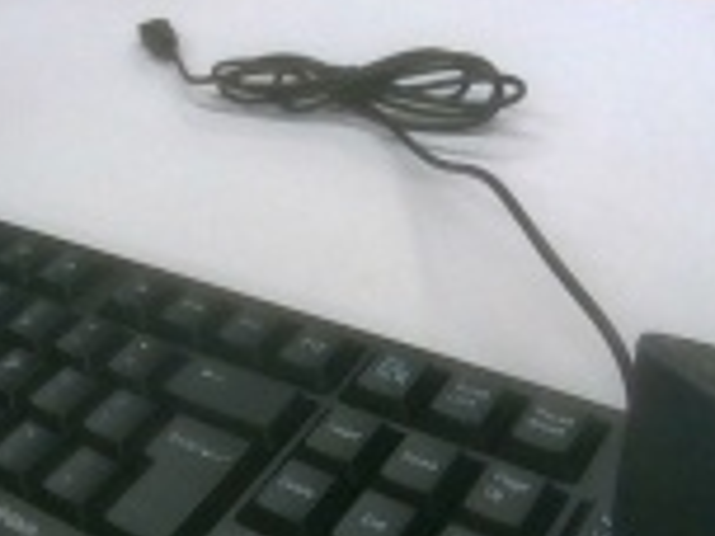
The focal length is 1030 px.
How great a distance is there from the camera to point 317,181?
0.362 meters

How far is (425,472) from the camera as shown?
0.216m

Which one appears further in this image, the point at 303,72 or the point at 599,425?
the point at 303,72

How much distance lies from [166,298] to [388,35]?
0.737 ft

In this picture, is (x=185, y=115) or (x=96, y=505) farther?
(x=185, y=115)

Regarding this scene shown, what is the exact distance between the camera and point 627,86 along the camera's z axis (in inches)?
15.61

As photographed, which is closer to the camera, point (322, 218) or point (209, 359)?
point (209, 359)

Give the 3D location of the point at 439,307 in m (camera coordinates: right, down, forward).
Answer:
(0.022, 0.012, 0.297)

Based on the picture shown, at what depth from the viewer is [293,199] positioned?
354 mm

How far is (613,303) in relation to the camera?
0.291 m

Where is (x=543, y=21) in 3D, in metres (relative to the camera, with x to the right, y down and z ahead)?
(0.076, -0.104, 0.454)

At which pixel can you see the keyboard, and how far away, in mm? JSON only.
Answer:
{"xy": [152, 444], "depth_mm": 228}

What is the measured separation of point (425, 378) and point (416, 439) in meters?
0.019

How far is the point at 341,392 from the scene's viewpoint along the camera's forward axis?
242mm

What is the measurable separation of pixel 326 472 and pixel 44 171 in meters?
0.222

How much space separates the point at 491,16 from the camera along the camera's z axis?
18.35 inches

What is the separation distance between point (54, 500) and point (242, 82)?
0.235 m

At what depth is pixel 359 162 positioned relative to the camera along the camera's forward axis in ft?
1.219
